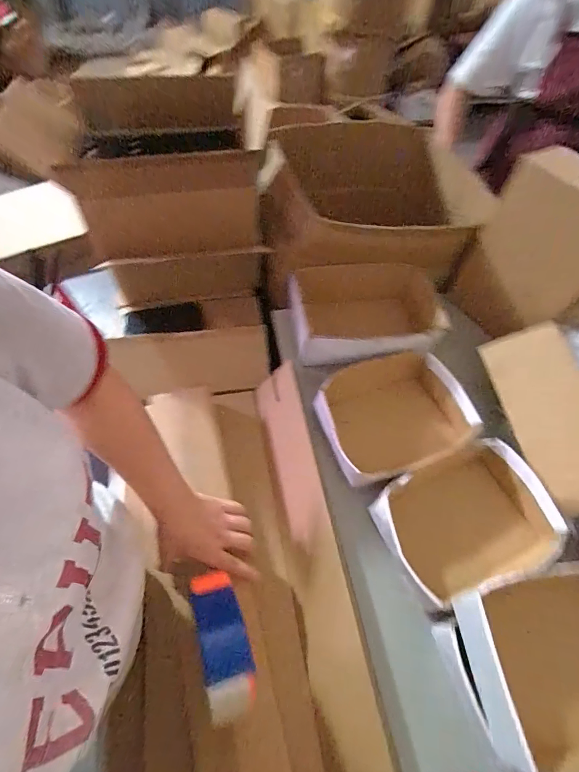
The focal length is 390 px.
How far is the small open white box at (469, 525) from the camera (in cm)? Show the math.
Edges: (397, 559), (546, 489)
Actual size ≈ 24.1 cm
Apparent size = √((546 − 397)² + (559 − 489)²) = 165 px
Depth = focal length × actual size ÷ apparent size = 390 × 24.1 ÷ 165 = 57.0 cm
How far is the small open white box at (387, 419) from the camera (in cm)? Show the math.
Edges: (328, 443), (459, 383)
Actual size ≈ 24.2 cm
Apparent size = √((459 − 328)² + (443 − 383)²) = 144 px
Depth = focal length × actual size ÷ apparent size = 390 × 24.2 ÷ 144 = 65.5 cm
